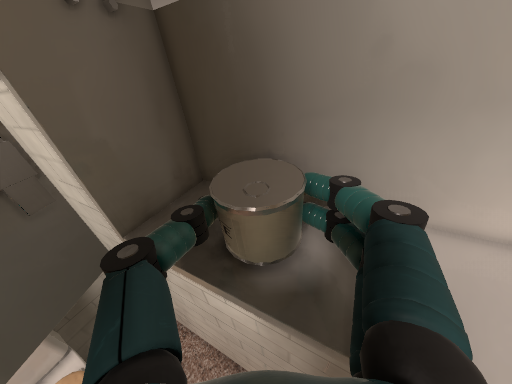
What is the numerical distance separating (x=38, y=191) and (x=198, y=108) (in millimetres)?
140

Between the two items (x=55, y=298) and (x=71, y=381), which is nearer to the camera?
(x=55, y=298)

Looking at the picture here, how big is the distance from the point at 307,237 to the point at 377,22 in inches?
5.69

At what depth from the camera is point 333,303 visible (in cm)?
10.8

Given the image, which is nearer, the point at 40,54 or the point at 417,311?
the point at 417,311

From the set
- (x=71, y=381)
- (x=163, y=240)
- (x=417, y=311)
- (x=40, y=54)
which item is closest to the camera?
(x=417, y=311)

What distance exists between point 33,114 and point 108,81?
2.07 inches

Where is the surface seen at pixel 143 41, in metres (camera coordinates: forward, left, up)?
(0.156, 0.097, 0.130)

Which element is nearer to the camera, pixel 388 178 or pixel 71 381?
pixel 388 178

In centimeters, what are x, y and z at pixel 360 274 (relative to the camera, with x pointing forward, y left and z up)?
(7.7, -4.4, -3.5)

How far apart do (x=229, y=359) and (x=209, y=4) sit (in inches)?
57.24

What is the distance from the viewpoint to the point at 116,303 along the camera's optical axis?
55mm

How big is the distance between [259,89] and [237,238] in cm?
12.2

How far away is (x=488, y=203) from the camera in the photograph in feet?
0.399

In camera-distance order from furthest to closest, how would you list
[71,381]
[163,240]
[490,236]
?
[71,381] → [490,236] → [163,240]

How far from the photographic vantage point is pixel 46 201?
0.382 feet

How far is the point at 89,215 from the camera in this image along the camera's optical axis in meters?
0.786

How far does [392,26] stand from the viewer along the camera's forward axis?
0.100 m

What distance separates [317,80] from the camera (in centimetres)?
13.0

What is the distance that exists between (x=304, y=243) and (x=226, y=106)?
0.144 meters

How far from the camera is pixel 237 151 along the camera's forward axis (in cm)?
19.7

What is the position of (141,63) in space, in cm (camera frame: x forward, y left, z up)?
(15.8, 10.0, 11.2)

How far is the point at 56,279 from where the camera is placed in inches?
4.80
